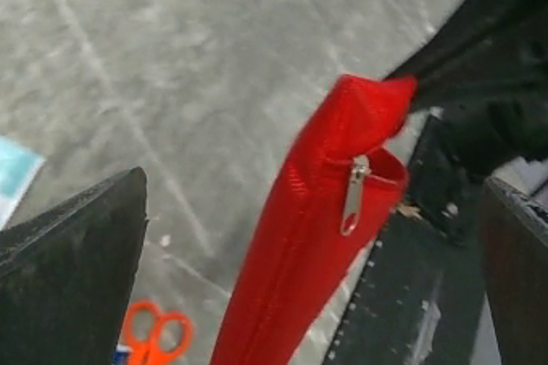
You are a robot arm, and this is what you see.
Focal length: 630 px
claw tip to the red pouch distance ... 4 cm
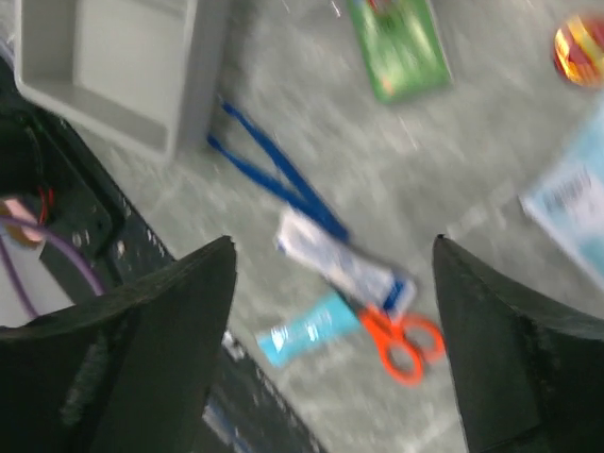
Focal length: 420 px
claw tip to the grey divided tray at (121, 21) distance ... 23 cm
